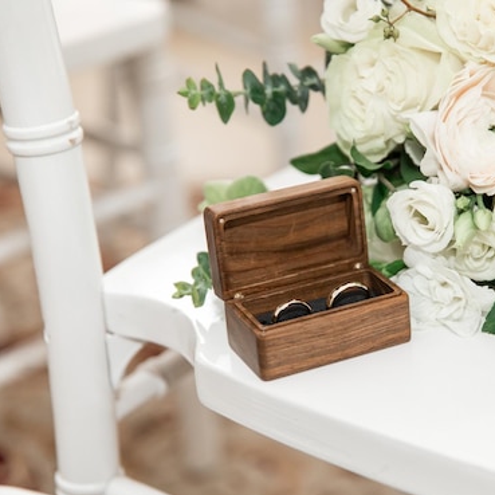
- The box lid — real length (inches)?
- about 2.7 inches
- What would you say the width of the eucalyptus sprig located at (256, 93) is (inches)?
- about 1.1 inches
- Find the true width of the open wooden box located at (303, 271). (Unit: inches)
- about 2.9 inches
- Next, the distance between the eucalyptus sprig located at (256, 93) and the box lid located at (286, 236). (Unit: inches)
- about 3.4 inches
- Report the depth value at the open wooden box located at (303, 271). (Unit: inches)
- about 29.5 inches
